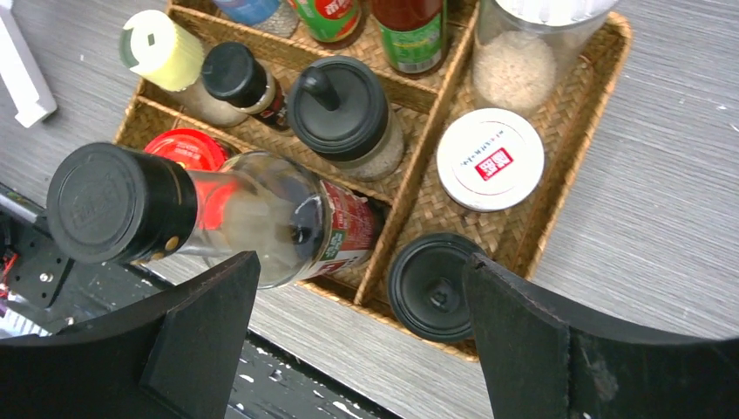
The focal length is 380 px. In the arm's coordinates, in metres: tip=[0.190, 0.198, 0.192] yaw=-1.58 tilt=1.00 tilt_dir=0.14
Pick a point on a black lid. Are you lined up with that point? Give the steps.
Black lid: at (431, 284)
Where the gripper would land if lowered vertically: (408, 256)
Gap right in the picture ≈ 0.025 m
Gap up in the picture ≈ -0.015 m
Picture right, in the arm's axes = (cos(yaw), sin(yaw)) = (cos(-1.58), sin(-1.58)) = (-0.009, -1.000)
Picture up, in the arm's axes = (-sin(yaw), cos(yaw)) = (1.000, -0.009)
Move = gap right * picture right + gap up * picture up = 0.025 * (-0.009, -1.000) + (-0.015) * (1.000, -0.009) = (-0.015, -0.025) m
Target = tip + move = (0.190, 0.198) + (-0.015, -0.025) = (0.175, 0.173) m
Length of the move = sqrt((-0.015)^2 + (-0.025)^2) = 0.029 m
Lined up (within 0.02 m)? 0.029 >= 0.02, so no
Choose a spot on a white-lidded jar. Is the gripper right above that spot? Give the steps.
White-lidded jar: at (490, 157)
Where the gripper would land if lowered vertically: (408, 256)
Gap right in the picture ≈ 0.060 m
Gap up in the picture ≈ 0.059 m
Picture right, in the arm's axes = (cos(yaw), sin(yaw)) = (cos(-1.58), sin(-1.58)) = (-0.009, -1.000)
Picture up, in the arm's axes = (-sin(yaw), cos(yaw)) = (1.000, -0.009)
Move = gap right * picture right + gap up * picture up = 0.060 * (-0.009, -1.000) + 0.059 * (1.000, -0.009) = (0.058, -0.061) m
Target = tip + move = (0.190, 0.198) + (0.058, -0.061) = (0.248, 0.137) m
Length of the move = sqrt(0.058^2 + (-0.061)^2) = 0.084 m
Lined up (within 0.02 m)? 0.084 >= 0.02, so no
